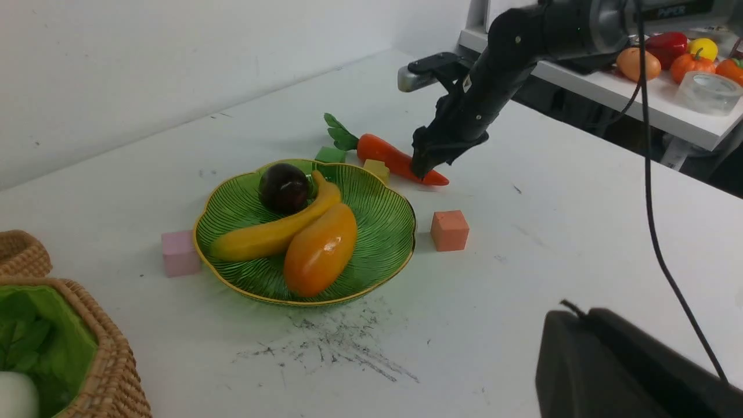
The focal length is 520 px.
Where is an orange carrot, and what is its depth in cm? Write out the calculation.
Pixel: (372, 148)
Edge pixels: (328, 129), (445, 185)
Size in the image = sqrt((445 - 328)**2 + (185 - 129)**2) = 130 px
True size ~ 19.4 cm
Depth = focal length * true size / size in the image = 520 * 19.4 / 130 = 77.6 cm
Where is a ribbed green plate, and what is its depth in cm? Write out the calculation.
Pixel: (235, 211)
Edge pixels: (196, 224), (414, 241)
Size in the image = sqrt((414 - 196)**2 + (241 - 224)**2) = 219 px
True size ~ 24.6 cm
Depth = focal length * true size / size in the image = 520 * 24.6 / 219 = 58.4 cm
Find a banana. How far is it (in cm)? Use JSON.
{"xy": [251, 242], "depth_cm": 56.2}
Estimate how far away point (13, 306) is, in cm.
40.1
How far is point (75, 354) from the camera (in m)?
0.40
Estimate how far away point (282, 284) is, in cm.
55.9
